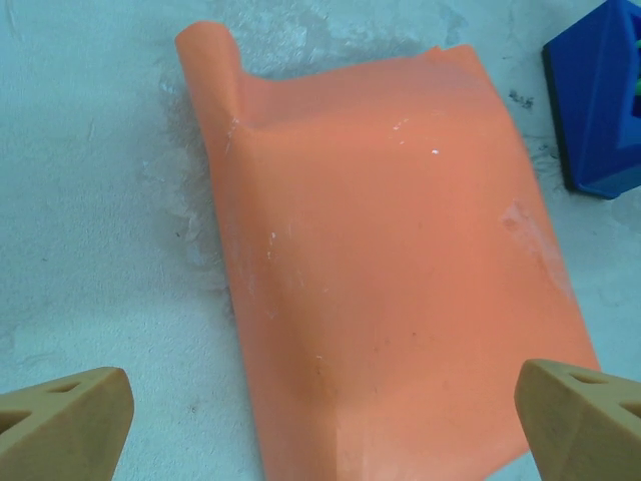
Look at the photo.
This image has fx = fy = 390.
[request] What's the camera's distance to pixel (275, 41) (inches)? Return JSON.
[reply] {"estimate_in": 9.7}
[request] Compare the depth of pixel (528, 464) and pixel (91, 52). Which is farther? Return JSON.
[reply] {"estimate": "pixel (528, 464)"}
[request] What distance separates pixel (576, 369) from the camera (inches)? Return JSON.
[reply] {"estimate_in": 3.3}
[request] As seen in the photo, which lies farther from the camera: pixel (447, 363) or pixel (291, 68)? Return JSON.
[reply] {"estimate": "pixel (291, 68)"}
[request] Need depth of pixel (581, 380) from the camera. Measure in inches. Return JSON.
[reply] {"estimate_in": 3.1}
